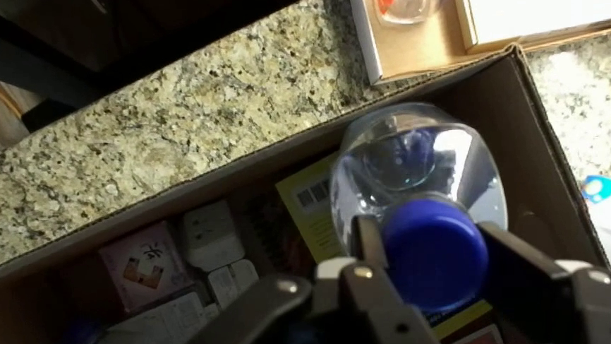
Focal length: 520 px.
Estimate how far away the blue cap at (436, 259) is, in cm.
15.8
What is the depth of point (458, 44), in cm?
54.0
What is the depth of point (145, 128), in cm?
50.9
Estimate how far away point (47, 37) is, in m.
1.30
